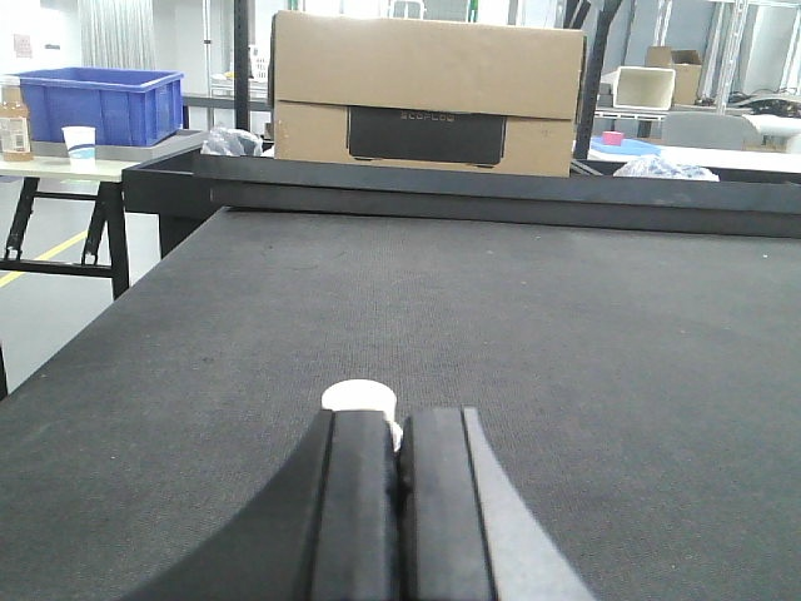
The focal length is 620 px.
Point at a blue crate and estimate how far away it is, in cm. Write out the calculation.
Location: (108, 103)
Endpoints: (26, 103), (181, 110)
Apparent size = √((181 − 26)² + (110 − 103)²) = 155 px
Physical size ≈ 37.1 cm
Distance = focal length × physical size / apparent size = 620 × 37.1 / 155 = 148.4 cm
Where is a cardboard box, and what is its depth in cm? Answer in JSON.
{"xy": [427, 93], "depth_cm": 92.0}
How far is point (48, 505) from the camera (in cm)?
32.8
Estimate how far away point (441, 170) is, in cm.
92.3
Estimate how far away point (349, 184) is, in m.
0.93
